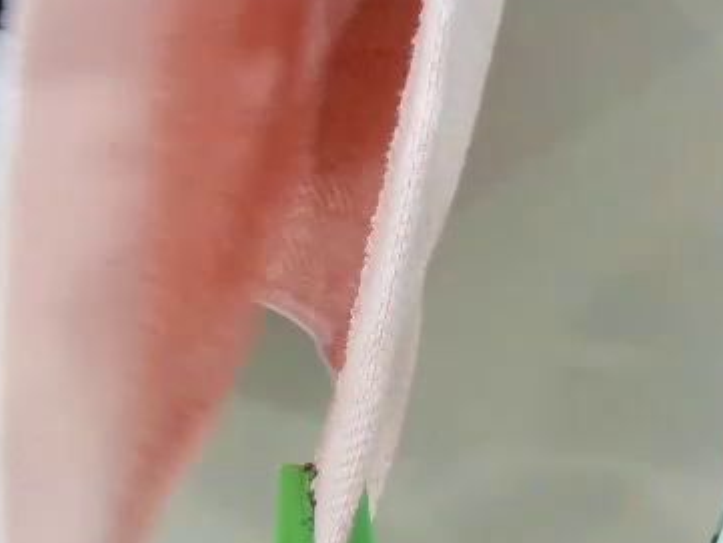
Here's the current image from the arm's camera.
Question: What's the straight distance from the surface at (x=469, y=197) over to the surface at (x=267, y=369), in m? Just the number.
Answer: 0.202

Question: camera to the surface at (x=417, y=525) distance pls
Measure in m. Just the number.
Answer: 0.544

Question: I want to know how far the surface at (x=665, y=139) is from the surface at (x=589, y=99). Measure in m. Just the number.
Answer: 0.060

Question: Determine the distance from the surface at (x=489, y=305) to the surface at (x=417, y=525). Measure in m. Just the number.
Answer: 0.183

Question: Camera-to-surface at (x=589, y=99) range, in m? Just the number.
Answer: 0.480

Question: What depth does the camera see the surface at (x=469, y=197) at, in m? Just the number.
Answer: 0.507

